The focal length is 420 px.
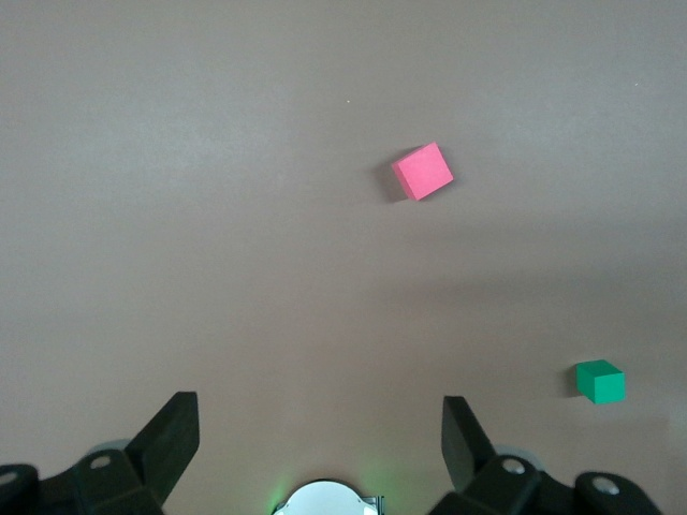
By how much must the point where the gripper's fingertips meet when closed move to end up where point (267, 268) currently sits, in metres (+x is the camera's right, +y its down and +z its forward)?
(-0.113, -0.052, 0.485)

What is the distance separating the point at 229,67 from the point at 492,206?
17.39 inches

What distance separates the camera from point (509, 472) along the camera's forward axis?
0.101 m

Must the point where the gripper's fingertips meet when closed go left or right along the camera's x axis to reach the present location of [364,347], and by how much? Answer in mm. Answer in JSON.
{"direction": "right", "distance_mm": 39}

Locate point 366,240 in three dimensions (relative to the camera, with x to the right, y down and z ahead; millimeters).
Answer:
(31, -33, 648)

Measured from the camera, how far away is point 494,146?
628 millimetres

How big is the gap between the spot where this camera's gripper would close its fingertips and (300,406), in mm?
567

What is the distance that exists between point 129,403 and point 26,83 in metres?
0.506

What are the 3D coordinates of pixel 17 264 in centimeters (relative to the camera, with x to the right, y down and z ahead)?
(-50.3, 0.4, 63.1)

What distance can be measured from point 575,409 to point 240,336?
1.936 feet

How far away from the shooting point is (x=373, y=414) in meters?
0.706

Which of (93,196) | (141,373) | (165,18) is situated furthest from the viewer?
(141,373)

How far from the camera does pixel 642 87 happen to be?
2.037 feet

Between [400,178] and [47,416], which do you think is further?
[47,416]

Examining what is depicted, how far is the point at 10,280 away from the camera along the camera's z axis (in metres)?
0.635

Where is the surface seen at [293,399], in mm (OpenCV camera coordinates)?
(-89, 230, 694)

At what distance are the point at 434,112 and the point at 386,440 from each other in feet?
1.785

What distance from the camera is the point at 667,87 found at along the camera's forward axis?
0.623 metres

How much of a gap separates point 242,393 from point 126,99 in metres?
0.483

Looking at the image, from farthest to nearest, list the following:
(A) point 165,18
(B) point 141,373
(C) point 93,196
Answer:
1. (B) point 141,373
2. (C) point 93,196
3. (A) point 165,18

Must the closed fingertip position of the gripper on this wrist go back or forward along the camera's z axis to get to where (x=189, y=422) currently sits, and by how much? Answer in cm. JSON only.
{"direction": "back", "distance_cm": 1.9}

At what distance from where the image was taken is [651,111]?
2.062ft

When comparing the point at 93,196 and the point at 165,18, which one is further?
the point at 93,196

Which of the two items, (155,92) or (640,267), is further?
(640,267)

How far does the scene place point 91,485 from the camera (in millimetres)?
97

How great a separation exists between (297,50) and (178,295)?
1.339 ft

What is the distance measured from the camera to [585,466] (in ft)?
2.446
